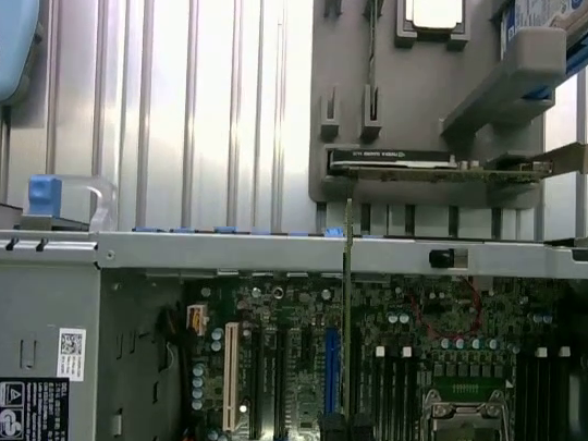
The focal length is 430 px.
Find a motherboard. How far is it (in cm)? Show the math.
Pixel: (438, 343)
Opposite edges: (192, 372), (515, 373)
Apparent size = √((515 − 192)² + (373 − 372)²) = 323 px
Physical size ≈ 27.2 cm
Depth = focal length × physical size ÷ apparent size = 430 × 27.2 ÷ 323 = 36.2 cm
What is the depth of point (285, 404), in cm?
35.8
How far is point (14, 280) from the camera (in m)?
0.208
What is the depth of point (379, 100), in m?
0.359
